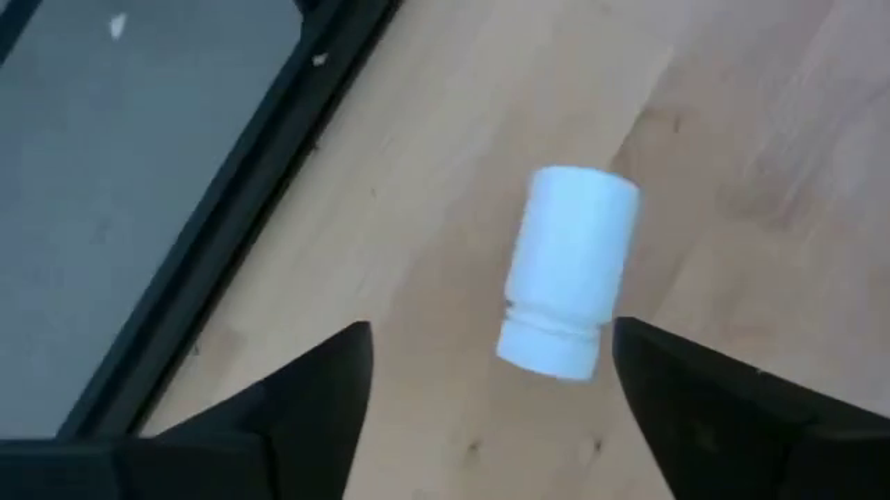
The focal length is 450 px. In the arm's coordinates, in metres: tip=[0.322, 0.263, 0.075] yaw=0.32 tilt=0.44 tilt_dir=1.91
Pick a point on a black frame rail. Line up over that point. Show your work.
Black frame rail: pixel (238, 224)
Spot straight below the gripper: (476, 317)
Gap right in the image: about -0.093 m
Gap up in the image: about 0.037 m
Image right, in the arm's axes = (cos(yaw), sin(yaw)) = (cos(0.32), sin(0.32)) = (0.949, 0.315)
Image up, in the arm's axes = (-sin(yaw), cos(yaw)) = (-0.315, 0.949)
Move = gap right * image right + gap up * image up = -0.093 * (0.949, 0.315) + 0.037 * (-0.315, 0.949) = (-0.100, 0.006) m
New position = tip + move = (0.322, 0.263) + (-0.100, 0.006) = (0.222, 0.269) m
Distance to move = sqrt((-0.100)^2 + 0.006^2) = 0.100 m
Lined up already (within 0.02 m)? 0.100 >= 0.02, so no
